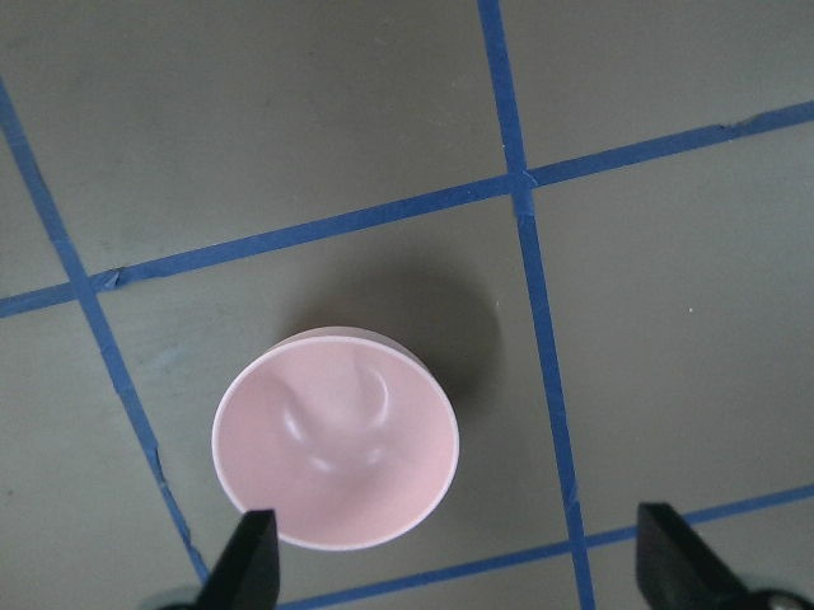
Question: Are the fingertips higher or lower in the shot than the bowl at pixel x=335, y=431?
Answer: In the shot, the fingertips appear lower than the bowl at pixel x=335, y=431.

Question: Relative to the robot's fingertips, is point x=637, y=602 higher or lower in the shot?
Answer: In the shot, point x=637, y=602 appears lower than the robot's fingertips.

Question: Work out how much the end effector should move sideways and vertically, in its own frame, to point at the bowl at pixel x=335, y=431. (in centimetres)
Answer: Aligning the claw with the bowl at pixel x=335, y=431 in the gripper's own frame takes 5.6 centimetres left and 3.2 centimetres down.

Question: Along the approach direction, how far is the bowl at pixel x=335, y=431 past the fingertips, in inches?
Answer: Measured along the approach axis, the fingertips are short of the bowl at pixel x=335, y=431 by 6.9 inches.

